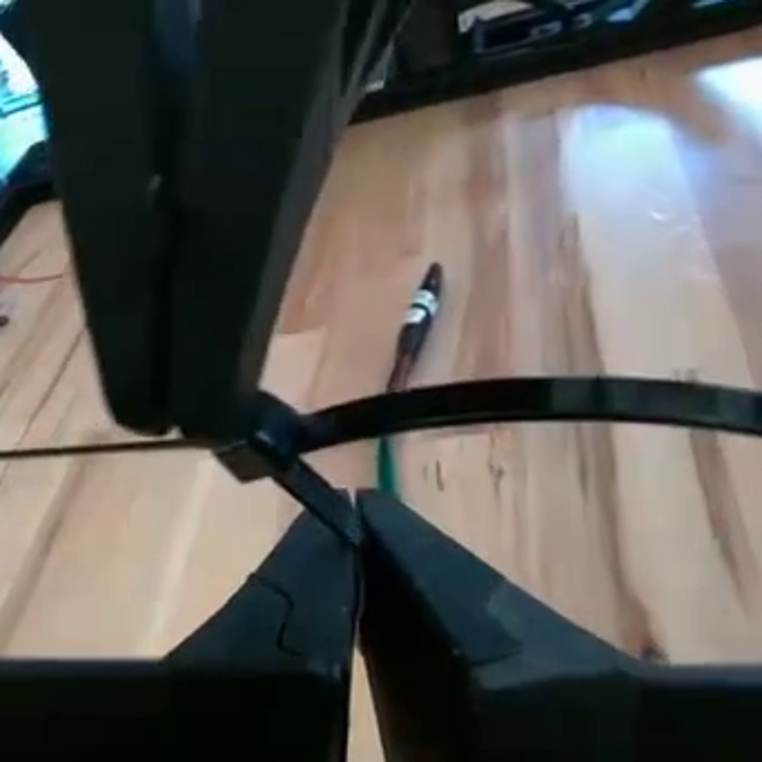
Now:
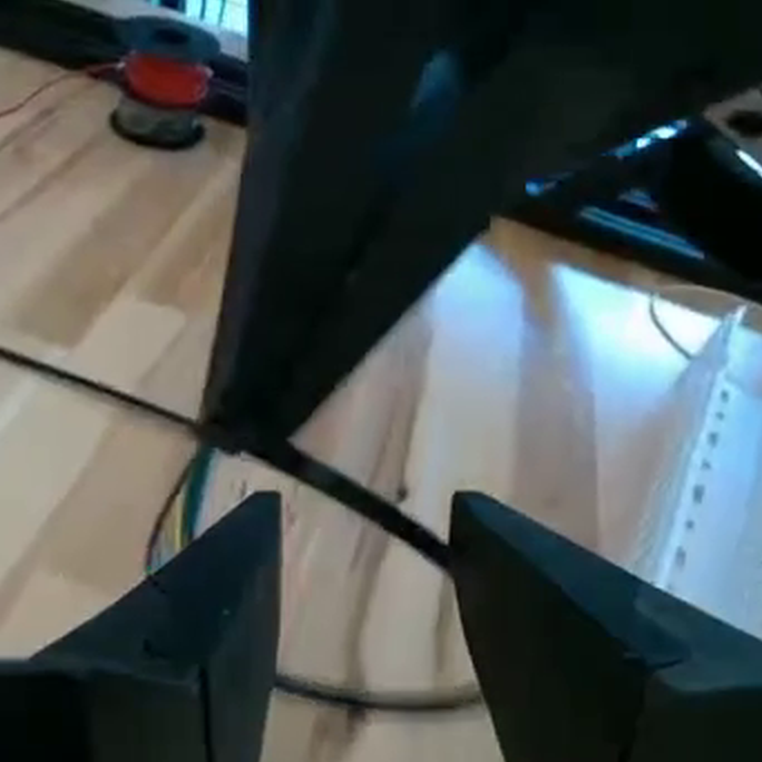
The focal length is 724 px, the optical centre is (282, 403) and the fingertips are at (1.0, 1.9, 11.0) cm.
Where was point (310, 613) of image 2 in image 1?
[560, 564]
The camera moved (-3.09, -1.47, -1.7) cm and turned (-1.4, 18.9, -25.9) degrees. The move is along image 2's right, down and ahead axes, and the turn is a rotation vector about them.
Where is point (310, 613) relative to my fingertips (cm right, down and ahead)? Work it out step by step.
Match in image 1: (560, 564)
Lens distortion: small
Corrected for the turn = (560, 564) rotated by (1.4, -18.9, 25.9) degrees = (228, 586)
Parallax in x = 228 − 310 = -82 px
Pixels from centre = 228 − 282 = -54 px
Depth = (focal length × move right − pixels from centre × move ahead) ÷ parallax = (724 × (-3.09) − (-54) × (-1.7)) ÷ (-82) = (-2237.16 − 91.8) ÷ (-82) = -2328.96 ÷ (-82) = 28.4 cm
Right of the camera = (x − centre x) × depth ÷ focal length = (310 − 282) × 28.4 ÷ 724 = 1.1 cm
Down from the camera = (y − centre y) × depth ÷ focal length = (613 − 403) × 28.4 ÷ 724 = 8.2 cm
From the fingertips = (right, down, depth) − fingertips = (1.1, 8.2, 28.4) − (1.0, 1.9, 11.0) = (0.1, 6.3, 17.4) cm
Is that point where the fingertips would close? no
